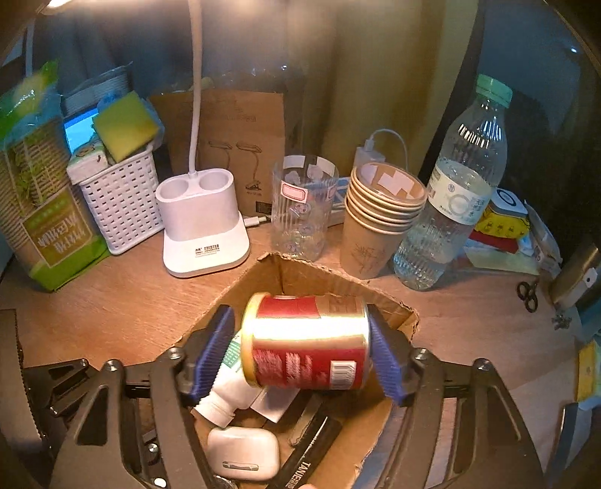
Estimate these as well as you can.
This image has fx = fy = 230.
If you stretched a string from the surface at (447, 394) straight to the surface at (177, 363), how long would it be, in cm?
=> 9.7cm.
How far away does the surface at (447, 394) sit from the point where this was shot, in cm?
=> 5.7cm.
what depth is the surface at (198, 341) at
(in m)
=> 0.080m.
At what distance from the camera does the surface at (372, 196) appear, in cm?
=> 17.2cm.
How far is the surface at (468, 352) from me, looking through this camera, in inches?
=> 7.3in.
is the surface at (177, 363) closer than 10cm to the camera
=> Yes.
